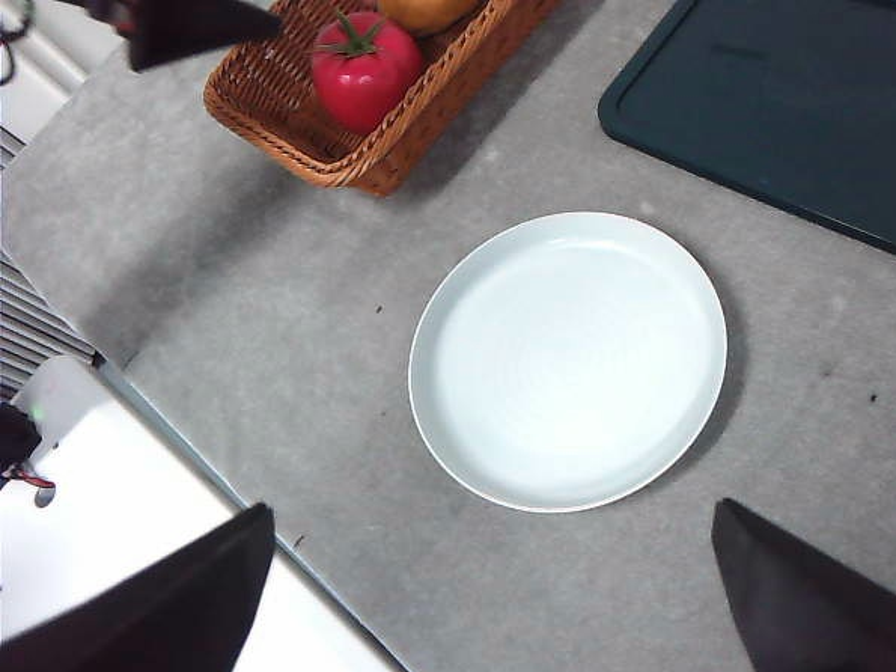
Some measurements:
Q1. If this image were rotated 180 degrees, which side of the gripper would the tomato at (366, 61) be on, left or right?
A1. right

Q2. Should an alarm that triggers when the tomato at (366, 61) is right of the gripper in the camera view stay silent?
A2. yes

